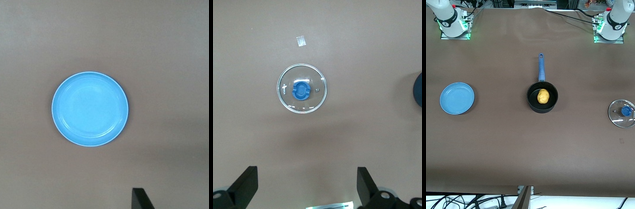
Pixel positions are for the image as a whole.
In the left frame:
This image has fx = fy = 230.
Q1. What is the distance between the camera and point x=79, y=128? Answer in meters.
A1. 0.627 meters.

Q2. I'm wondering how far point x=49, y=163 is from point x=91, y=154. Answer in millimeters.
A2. 124 millimeters.

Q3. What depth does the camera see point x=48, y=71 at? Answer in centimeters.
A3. 60.1 centimeters.

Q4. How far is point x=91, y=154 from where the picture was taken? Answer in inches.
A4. 25.5 inches.

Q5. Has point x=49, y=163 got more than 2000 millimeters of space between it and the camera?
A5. Nope.

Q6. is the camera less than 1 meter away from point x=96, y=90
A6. Yep.

